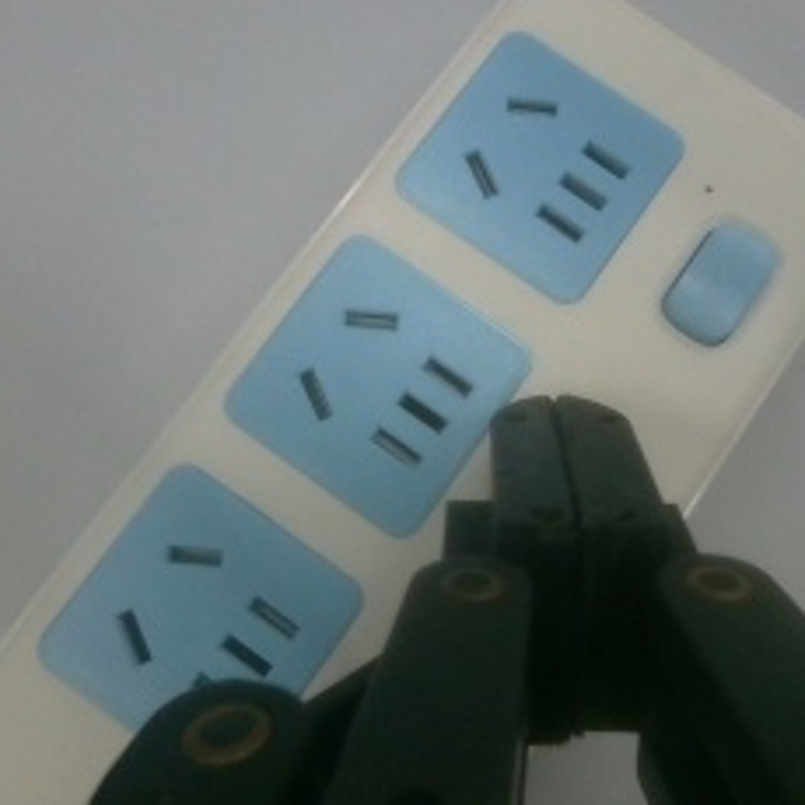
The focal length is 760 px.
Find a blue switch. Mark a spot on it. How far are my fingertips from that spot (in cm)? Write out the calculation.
Where the fingertips would meet: at (545, 453), depth ≈ 11.2 cm
Blue switch: at (719, 285), depth ≈ 10.8 cm
Forward = object depth − fingertip depth = 10.8 − 11.2 = -0.4 cm
Right of the fingertips ≈ 2.4 cm
Down from the fingertips ≈ -2.4 cm
Straight-line distance = √(forward² + right² + down²) = √((-0.4)² + 2.4² + (-2.4)²) = 3.4 cm
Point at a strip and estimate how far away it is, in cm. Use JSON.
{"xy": [376, 386], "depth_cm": 10.9}
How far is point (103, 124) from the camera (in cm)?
14.7
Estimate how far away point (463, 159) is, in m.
0.115
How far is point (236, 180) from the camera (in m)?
0.146
